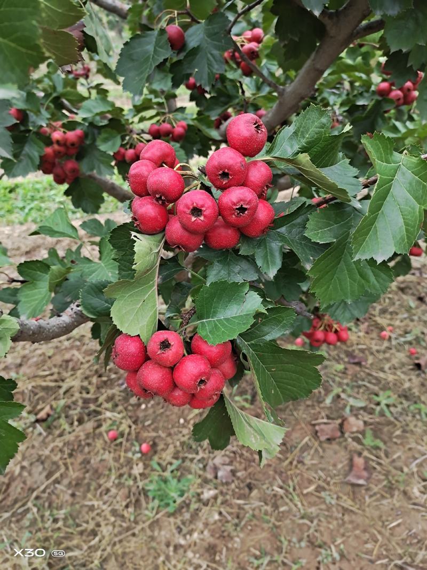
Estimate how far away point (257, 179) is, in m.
0.224
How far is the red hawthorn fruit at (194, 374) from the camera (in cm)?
22.1
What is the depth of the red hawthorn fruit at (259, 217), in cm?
23.2
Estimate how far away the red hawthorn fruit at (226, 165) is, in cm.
21.2
